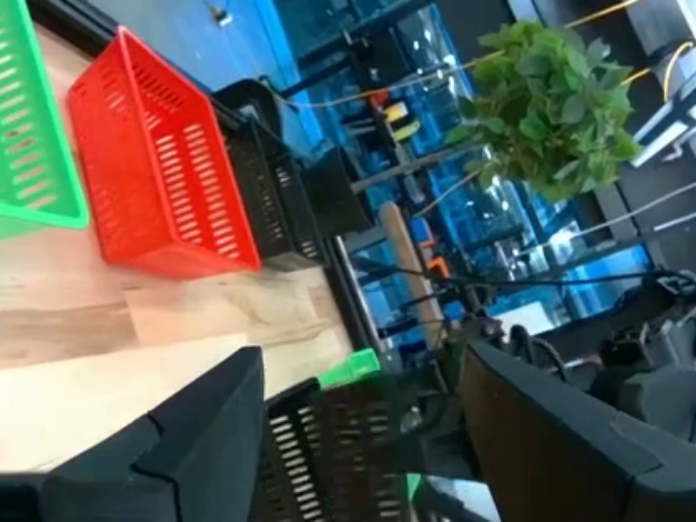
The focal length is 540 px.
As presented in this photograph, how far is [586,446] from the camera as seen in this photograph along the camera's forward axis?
0.065 meters

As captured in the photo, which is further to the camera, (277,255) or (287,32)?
(287,32)

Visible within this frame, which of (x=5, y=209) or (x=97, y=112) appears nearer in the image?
(x=5, y=209)

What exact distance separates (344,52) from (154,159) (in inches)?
165.25

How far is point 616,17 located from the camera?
3.807 meters

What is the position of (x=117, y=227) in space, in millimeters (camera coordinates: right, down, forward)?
(-139, -20, 317)

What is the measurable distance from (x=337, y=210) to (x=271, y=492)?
0.425 meters

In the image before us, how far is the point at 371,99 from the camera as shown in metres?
4.209

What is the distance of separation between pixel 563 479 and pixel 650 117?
4350 mm

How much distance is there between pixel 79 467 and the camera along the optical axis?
5.6cm

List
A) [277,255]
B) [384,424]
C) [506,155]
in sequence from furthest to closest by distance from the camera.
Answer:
[506,155]
[277,255]
[384,424]

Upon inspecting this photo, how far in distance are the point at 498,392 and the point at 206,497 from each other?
0.048 meters

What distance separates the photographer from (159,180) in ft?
1.004

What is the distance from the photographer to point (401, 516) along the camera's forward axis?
0.310 meters

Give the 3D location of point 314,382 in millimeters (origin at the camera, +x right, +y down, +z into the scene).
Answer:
(-23, 84, 369)

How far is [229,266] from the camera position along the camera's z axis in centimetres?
36.8

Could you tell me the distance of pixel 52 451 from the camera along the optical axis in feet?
0.759

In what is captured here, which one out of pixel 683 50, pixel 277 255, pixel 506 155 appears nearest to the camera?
pixel 277 255

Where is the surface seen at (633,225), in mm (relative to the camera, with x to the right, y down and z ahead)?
(2057, -251, 4048)

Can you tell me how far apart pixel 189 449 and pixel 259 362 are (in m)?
0.034

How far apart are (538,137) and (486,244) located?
3400 mm

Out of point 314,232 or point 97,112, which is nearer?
point 97,112

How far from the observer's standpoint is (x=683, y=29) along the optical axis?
12.173 feet
